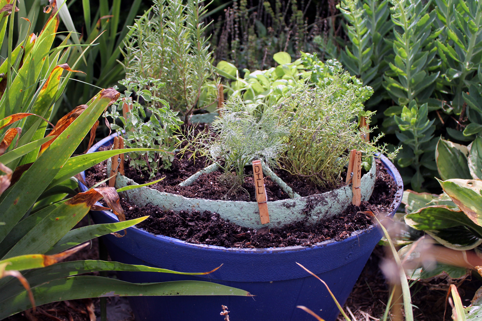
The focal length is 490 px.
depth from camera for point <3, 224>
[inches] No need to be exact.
21 inches.

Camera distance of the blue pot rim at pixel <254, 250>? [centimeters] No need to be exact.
56 centimeters.

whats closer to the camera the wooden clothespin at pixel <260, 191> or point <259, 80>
The wooden clothespin at pixel <260, 191>.

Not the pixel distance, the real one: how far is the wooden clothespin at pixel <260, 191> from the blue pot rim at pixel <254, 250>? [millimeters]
69 millimeters.

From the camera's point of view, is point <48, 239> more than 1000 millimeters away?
No.

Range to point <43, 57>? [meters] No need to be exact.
0.60 meters.

